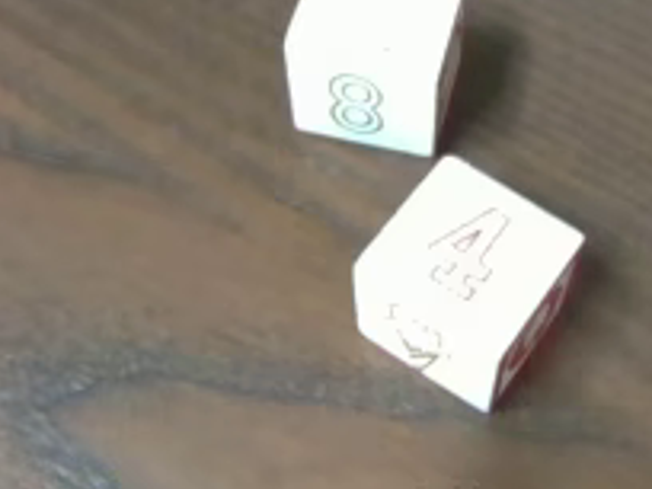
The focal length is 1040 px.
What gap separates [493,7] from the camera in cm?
24.1

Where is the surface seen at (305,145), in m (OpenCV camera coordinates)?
(-0.003, -0.021, 0.226)

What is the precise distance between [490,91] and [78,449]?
0.361 ft

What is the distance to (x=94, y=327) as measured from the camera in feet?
0.689

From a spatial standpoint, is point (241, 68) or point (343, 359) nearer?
point (343, 359)

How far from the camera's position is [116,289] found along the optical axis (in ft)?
0.699

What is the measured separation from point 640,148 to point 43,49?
0.431 feet

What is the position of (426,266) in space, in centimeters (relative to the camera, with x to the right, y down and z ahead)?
(1.7, 0.4, 17.5)

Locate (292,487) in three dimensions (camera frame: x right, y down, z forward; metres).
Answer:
(-0.005, 0.043, 0.192)

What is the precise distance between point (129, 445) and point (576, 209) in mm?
98

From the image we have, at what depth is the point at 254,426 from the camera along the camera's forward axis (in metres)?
0.198

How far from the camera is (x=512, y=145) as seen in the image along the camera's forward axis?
8.79 inches

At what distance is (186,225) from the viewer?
21.9 cm

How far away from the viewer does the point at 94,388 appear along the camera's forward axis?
0.204 metres

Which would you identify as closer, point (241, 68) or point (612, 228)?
point (612, 228)

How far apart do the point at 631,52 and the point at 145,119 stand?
10.9 centimetres

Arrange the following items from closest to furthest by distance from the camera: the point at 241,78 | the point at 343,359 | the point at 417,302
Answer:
the point at 417,302 < the point at 343,359 < the point at 241,78

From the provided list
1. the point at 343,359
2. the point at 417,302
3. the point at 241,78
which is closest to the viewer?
the point at 417,302

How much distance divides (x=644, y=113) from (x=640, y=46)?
0.064 feet

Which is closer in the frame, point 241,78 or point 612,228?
point 612,228

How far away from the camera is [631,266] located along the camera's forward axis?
20.7 cm

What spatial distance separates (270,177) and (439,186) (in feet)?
0.166

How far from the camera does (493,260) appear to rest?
0.575 ft
